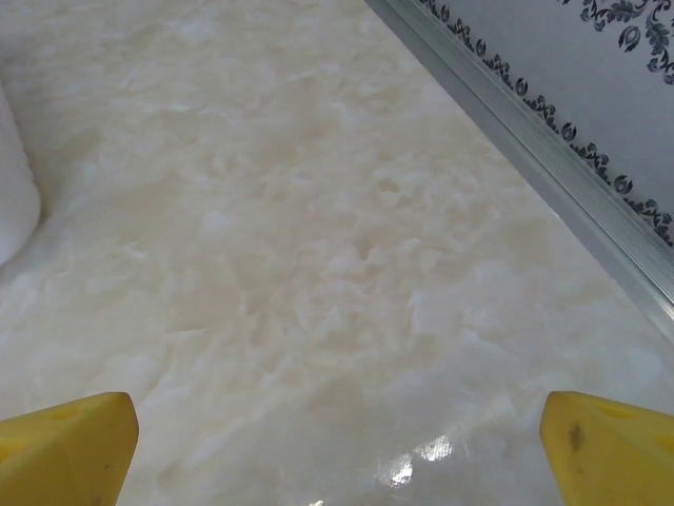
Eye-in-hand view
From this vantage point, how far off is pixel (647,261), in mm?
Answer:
~260 mm
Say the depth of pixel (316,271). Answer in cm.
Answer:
~23.4 cm
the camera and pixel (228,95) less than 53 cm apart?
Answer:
yes
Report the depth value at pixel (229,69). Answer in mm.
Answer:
~319 mm
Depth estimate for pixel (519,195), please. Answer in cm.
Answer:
~25.6 cm
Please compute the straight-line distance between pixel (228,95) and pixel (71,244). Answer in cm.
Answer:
~14.9 cm
